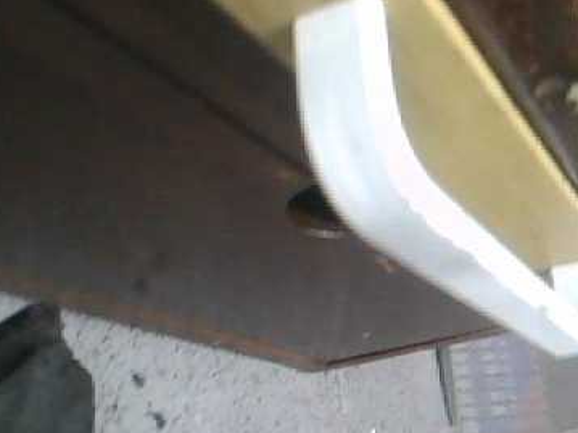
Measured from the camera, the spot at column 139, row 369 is 286 mm away.
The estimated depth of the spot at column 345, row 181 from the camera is 119 mm.
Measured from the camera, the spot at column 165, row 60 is 138 mm away.
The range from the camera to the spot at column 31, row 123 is 155 mm.
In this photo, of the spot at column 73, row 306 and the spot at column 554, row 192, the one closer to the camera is the spot at column 554, row 192.
